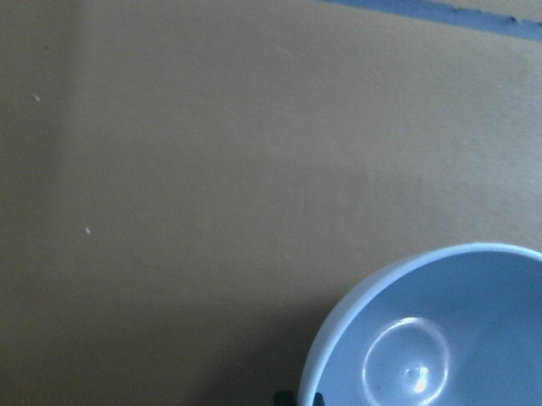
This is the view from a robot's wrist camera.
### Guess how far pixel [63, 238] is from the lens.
0.177 metres

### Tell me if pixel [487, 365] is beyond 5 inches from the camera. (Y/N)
Y

